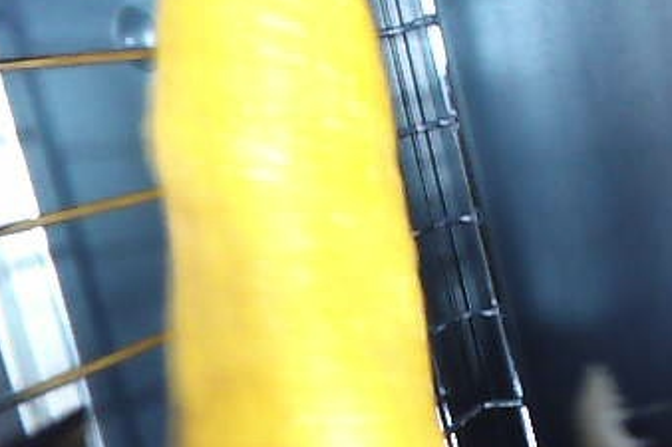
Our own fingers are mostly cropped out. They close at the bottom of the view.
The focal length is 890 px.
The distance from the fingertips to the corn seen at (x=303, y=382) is 0.6 in.
